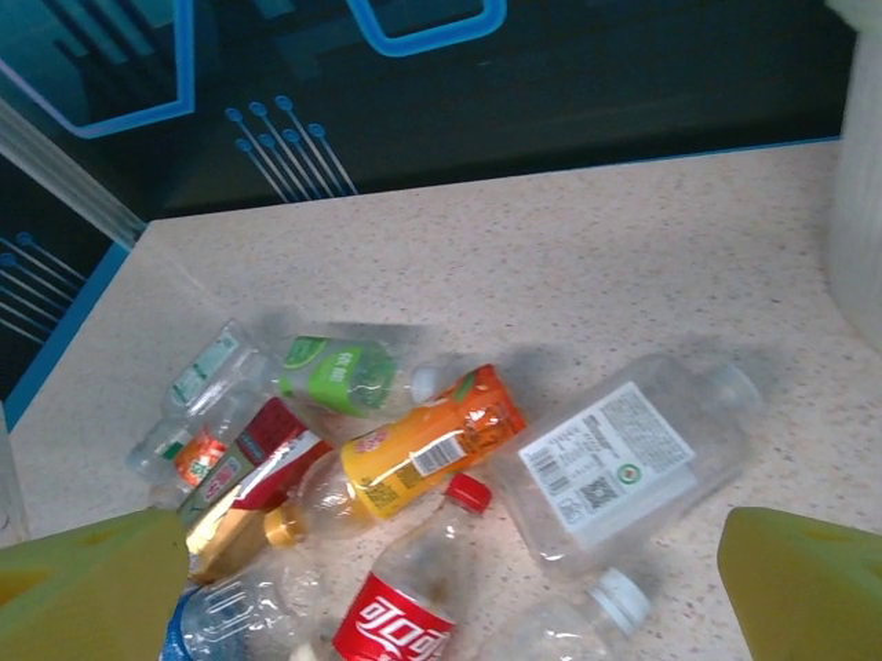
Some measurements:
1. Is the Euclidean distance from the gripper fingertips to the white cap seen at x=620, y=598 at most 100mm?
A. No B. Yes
A
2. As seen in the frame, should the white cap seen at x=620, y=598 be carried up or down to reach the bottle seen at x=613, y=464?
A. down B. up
B
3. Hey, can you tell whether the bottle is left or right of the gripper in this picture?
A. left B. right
B
